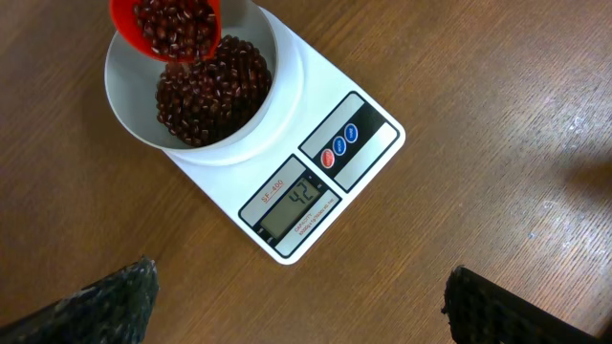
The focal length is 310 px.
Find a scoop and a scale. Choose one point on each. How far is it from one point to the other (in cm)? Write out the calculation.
Scoop: at (135, 38), depth ≈ 17.5 cm
Scale: at (285, 175), depth ≈ 25.5 cm
Offset in the image plane ≈ 11.2 cm
Depth offset = 25.5 − 17.5 = 8.0 cm
Distance = √(offset in the image plane² + depth offset²) = √(11.2² + 8.0²) = 13.8 cm
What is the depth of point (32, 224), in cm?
29.0
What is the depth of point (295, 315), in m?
0.26
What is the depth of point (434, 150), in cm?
27.0
